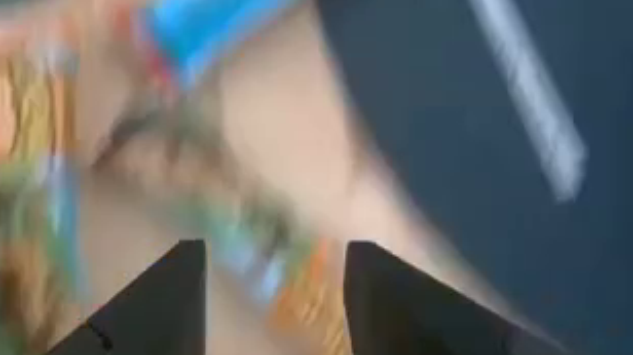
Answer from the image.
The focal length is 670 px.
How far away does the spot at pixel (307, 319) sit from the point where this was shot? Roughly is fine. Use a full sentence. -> Seen from the camera, the spot at pixel (307, 319) lies at a depth of 0.20m.
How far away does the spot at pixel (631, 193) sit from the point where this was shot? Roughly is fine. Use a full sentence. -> Seen from the camera, the spot at pixel (631, 193) lies at a depth of 0.26m.
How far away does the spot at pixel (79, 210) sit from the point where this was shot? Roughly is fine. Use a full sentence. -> Seen from the camera, the spot at pixel (79, 210) lies at a depth of 0.21m.
